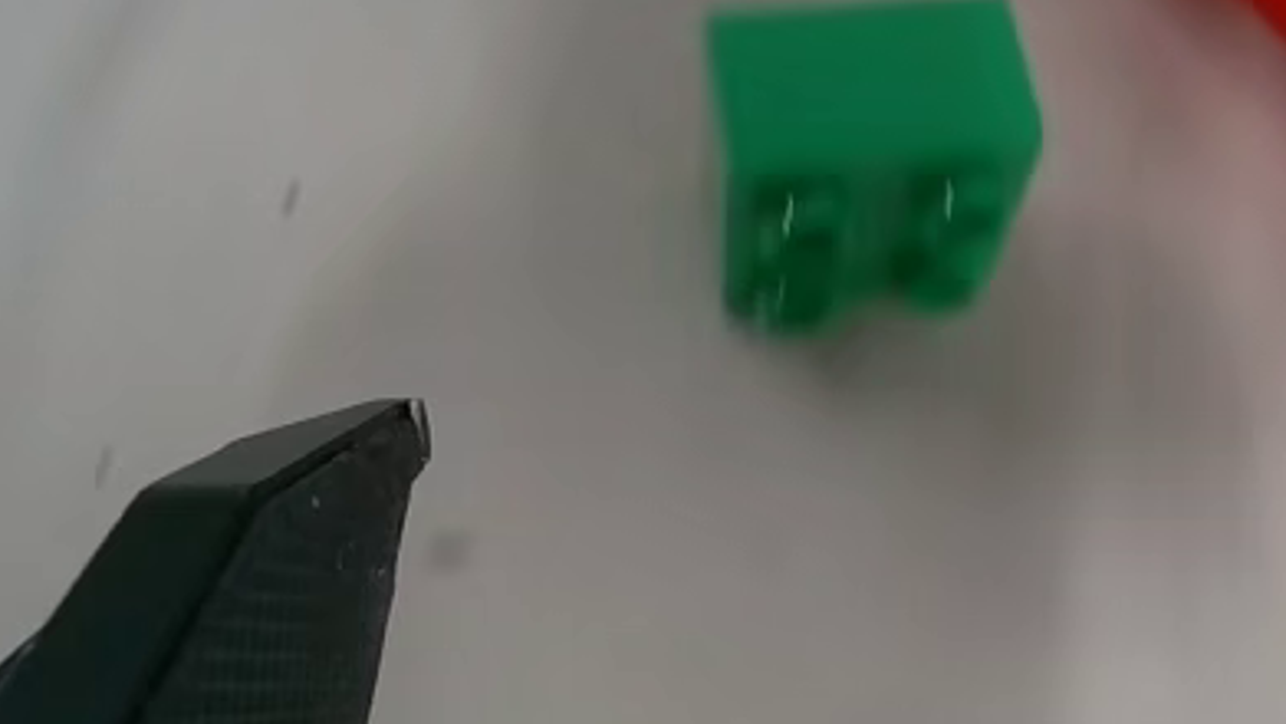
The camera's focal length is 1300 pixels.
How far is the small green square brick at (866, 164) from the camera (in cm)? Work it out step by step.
Actual span ≈ 2.8 cm
Edges: (725, 176), (1036, 151)
Span in pixels = √((1036 − 725)² + (176 − 151)²) = 312 px
Depth = focal length × actual span ÷ span in pixels = 1300 × 2.8 ÷ 312 = 11.7 cm
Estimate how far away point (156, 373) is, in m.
0.14
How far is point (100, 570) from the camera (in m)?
0.07
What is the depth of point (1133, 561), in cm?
13.3
